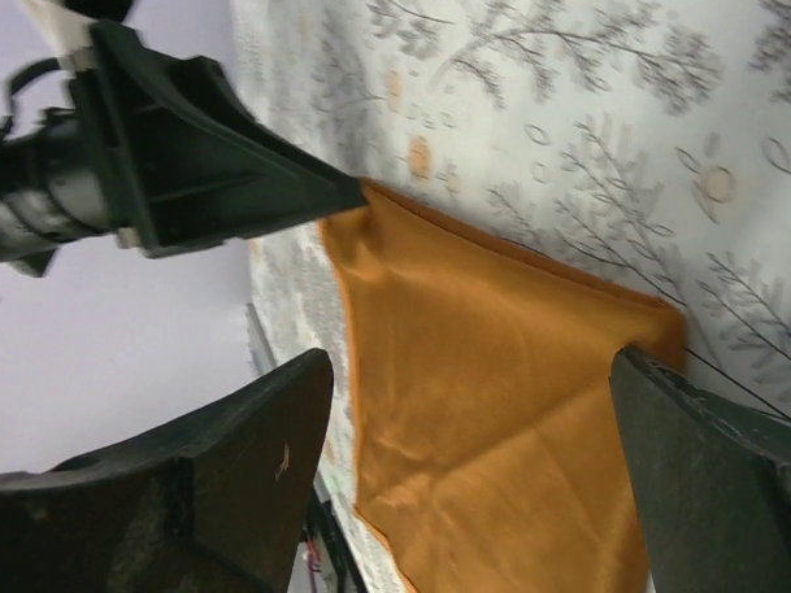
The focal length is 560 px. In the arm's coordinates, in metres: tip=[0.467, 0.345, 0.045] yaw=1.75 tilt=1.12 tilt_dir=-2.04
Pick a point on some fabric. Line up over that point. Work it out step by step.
Fabric: at (490, 332)
Spot straight below the gripper: (571, 331)
Gap right in the picture ~ -0.047 m
Gap up in the picture ~ -0.016 m
Picture right, in the arm's axes = (cos(yaw), sin(yaw)) = (cos(1.75), sin(1.75)) = (-0.178, 0.984)
Picture up, in the arm's axes = (-sin(yaw), cos(yaw)) = (-0.984, -0.178)
Move = gap right * picture right + gap up * picture up = -0.047 * (-0.178, 0.984) + (-0.016) * (-0.984, -0.178) = (0.024, -0.043) m
Goal = tip + move = (0.467, 0.345) + (0.024, -0.043) = (0.491, 0.302) m
Length of the move = sqrt(0.024**2 + (-0.043)**2) = 0.049 m
Lined up already (within 0.02 m)? 0.049 >= 0.02, so no
